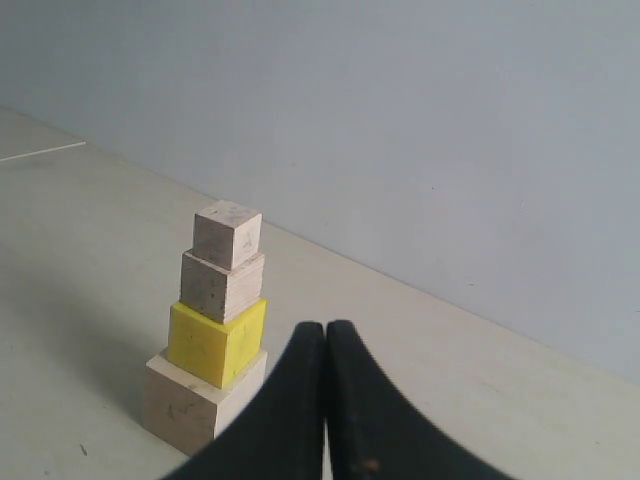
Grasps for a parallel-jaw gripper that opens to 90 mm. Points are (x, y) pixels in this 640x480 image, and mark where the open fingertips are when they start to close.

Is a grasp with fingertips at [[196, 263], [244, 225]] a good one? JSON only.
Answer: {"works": true}

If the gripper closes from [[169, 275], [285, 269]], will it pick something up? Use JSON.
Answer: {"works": false, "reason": "slips"}

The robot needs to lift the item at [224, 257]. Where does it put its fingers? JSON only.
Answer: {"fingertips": [[178, 241], [270, 248]]}

